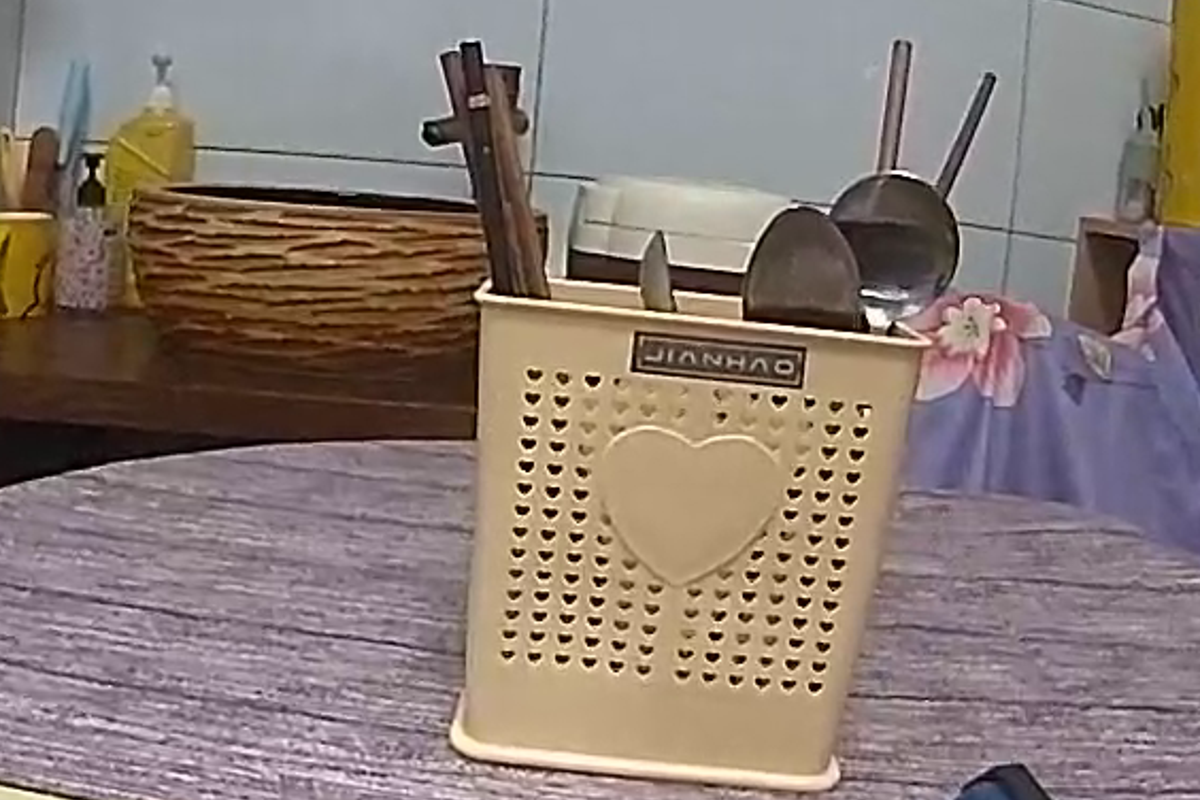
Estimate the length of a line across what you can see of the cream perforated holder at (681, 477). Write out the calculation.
Actual size ≈ 13.0 cm
Edges: (474, 516), (881, 556)
Size in pixels = √((881 - 474)² + (556 - 516)²) = 409 px
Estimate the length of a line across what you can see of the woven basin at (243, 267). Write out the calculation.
Actual size ≈ 13.0 cm
Edges: (303, 351), (310, 192)
Size in pixels = √((310 - 303)² + (351 - 192)²) = 159 px
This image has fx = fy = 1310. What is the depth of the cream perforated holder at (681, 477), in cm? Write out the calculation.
Depth = focal length × actual size / size in pixels = 1310 × 13.0 / 409 = 41.6 cm
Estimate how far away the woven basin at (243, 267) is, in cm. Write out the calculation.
Depth = focal length × actual size / size in pixels = 1310 × 13.0 / 159 = 107.1 cm
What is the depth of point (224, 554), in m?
0.612
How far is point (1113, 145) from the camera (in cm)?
144.4
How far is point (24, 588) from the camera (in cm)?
54.3
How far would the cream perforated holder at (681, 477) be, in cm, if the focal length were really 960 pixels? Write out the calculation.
Depth = focal length × actual size / size in pixels = 960 × 13.0 / 409 = 30.5 cm
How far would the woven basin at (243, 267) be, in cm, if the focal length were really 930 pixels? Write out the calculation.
Depth = focal length × actual size / size in pixels = 930 × 13.0 / 159 = 76.0 cm
